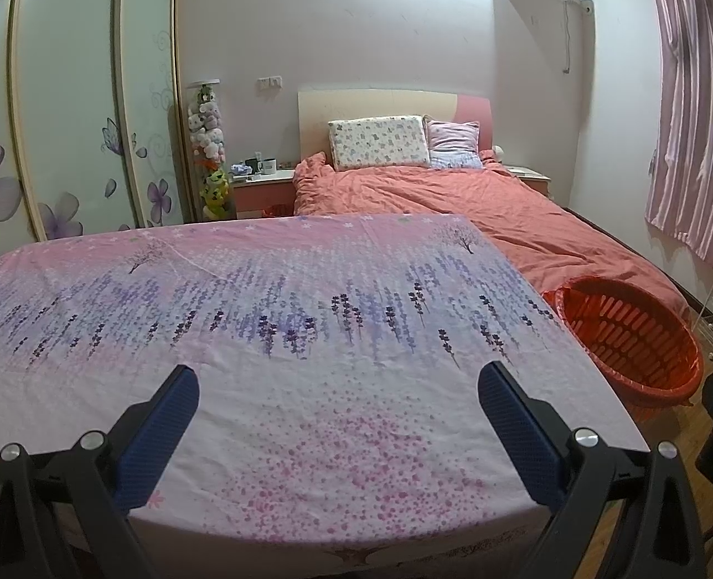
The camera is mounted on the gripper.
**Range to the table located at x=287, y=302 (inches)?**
16.1 in

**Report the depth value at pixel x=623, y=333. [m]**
0.480 m

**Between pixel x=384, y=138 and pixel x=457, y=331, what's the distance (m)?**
2.069 m

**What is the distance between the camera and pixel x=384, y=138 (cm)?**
213.7 cm

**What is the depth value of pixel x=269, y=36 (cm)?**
185.9 cm

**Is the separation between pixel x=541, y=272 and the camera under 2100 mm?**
Yes

